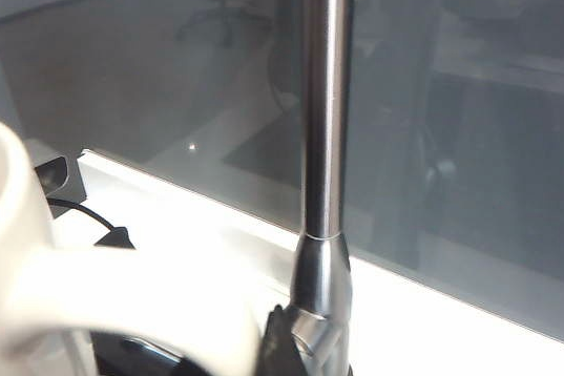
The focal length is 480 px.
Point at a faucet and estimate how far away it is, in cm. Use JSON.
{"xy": [317, 310], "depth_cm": 29.6}
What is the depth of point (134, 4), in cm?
38.4
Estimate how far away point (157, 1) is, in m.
0.371
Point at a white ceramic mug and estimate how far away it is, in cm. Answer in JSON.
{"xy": [28, 294], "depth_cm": 7.4}
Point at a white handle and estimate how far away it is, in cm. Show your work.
Position in the image: (119, 291)
Opposite edges: (14, 289), (258, 337)
Span in pixels = √((258 − 14)² + (337 − 289)²) = 249 px
Actual span ≈ 4.0 cm
Distance from the camera = focal length × actual span ÷ span in pixels = 480 × 4.0 ÷ 249 = 7.7 cm
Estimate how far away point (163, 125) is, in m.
0.436
